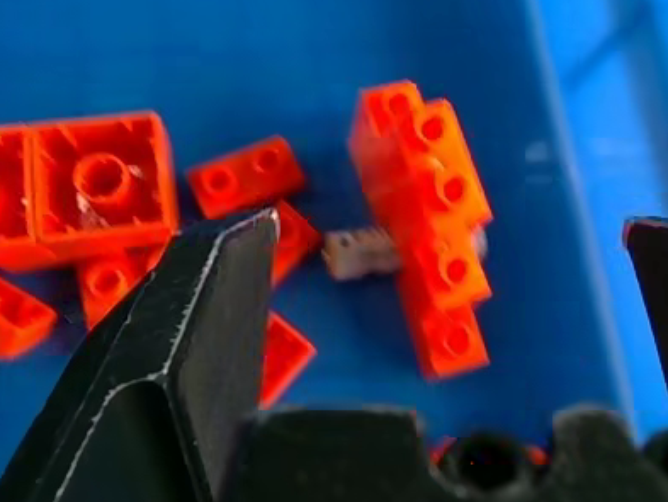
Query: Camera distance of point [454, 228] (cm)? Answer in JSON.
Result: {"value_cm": 16.7}
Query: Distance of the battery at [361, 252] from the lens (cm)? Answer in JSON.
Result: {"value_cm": 18.1}
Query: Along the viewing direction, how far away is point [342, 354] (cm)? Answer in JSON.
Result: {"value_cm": 18.6}
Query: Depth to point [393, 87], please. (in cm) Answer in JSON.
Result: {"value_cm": 17.4}
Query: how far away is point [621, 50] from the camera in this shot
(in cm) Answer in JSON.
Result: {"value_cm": 22.1}
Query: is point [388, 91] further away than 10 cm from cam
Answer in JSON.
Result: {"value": true}
